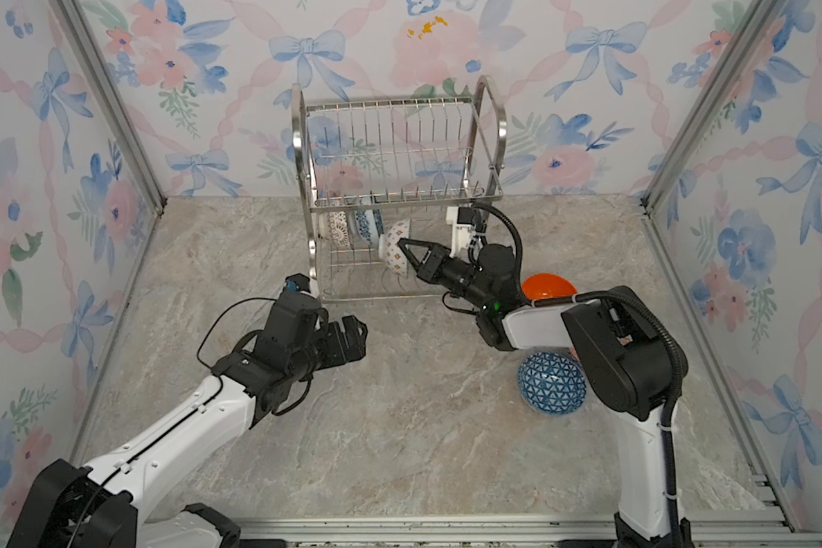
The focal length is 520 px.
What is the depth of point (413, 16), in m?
0.929
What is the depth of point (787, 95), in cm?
86.3
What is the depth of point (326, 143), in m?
1.137
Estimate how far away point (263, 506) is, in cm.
81.3
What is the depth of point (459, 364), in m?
0.964
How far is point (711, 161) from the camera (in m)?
1.053
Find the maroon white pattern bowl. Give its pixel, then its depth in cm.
(337, 222), 100.3 cm
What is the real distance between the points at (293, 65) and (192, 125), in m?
0.272
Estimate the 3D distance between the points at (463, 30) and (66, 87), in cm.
71.7
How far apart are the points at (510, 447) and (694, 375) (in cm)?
38.1
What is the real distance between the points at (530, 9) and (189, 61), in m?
0.639
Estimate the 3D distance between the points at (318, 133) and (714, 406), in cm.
92.1
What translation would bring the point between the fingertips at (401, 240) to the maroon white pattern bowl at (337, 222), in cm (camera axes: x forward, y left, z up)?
5.8, 12.1, 3.6
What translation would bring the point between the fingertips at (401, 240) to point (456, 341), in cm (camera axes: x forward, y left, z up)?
5.0, -10.8, -19.2
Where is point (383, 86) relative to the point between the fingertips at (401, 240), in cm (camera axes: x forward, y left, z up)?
9.0, 3.1, 31.0
